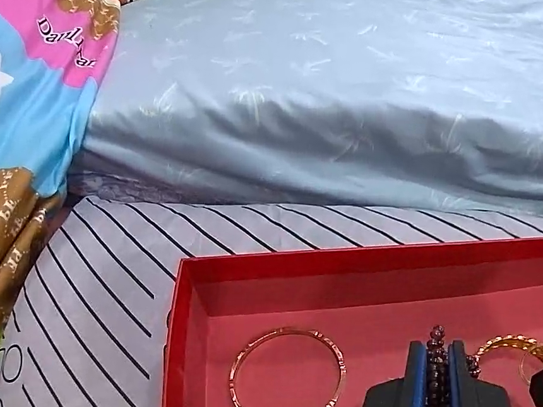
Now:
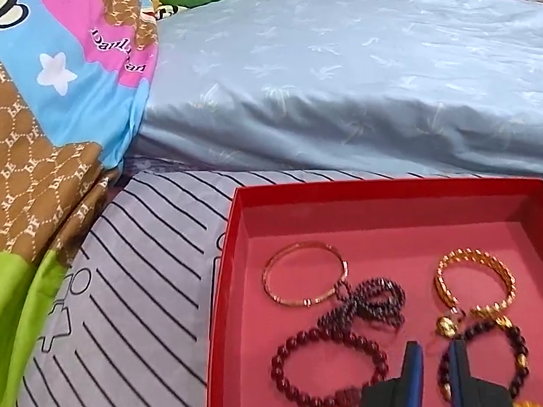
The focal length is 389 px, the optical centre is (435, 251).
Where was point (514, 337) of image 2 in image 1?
out of view
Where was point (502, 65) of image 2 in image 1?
[522, 64]
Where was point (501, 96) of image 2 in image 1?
[528, 106]
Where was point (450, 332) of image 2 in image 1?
out of view
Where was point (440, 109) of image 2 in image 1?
[457, 122]
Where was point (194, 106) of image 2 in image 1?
[146, 113]
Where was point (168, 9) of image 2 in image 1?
out of view
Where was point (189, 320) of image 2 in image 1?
out of view
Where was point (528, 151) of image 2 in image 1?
out of view
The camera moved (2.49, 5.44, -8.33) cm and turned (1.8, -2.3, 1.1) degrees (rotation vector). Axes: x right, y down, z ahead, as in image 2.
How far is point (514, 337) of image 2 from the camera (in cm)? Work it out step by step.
In image 1: out of view, so can't triangulate
Estimated depth ≈ 25.2 cm
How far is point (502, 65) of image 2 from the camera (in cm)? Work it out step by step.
In image 1: (522, 64)
Lens distortion: too large to triangulate
Estimated depth ≈ 55.0 cm
